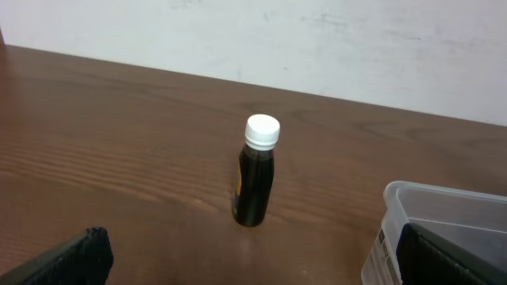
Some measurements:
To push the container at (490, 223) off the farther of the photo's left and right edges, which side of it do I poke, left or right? right
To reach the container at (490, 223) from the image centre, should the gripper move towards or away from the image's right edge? towards
